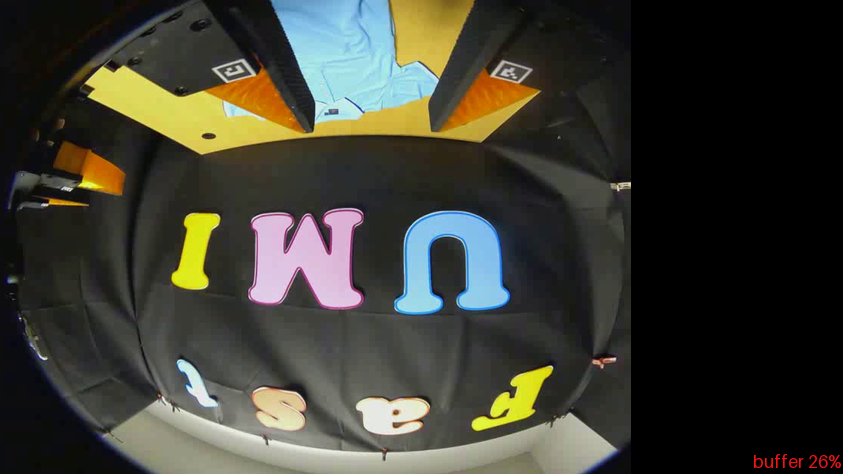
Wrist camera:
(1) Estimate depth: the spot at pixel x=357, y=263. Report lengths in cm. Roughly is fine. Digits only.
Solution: 66
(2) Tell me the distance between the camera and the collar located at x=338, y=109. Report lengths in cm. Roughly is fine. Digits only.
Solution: 61
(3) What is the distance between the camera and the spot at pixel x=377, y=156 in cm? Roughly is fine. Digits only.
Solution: 72
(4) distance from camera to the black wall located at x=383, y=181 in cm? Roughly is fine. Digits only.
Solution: 68
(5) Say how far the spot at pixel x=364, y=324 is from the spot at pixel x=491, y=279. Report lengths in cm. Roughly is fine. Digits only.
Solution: 39
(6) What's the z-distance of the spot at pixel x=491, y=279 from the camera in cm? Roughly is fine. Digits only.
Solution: 54
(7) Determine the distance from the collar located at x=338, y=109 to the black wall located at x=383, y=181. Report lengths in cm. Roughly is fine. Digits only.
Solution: 28
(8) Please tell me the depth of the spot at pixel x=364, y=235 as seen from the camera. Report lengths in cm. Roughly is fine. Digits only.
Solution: 66
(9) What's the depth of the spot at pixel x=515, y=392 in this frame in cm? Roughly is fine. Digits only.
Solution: 45
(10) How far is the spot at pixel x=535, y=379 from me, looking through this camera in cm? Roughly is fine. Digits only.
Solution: 43
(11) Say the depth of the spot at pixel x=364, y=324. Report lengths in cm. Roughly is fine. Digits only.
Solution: 64
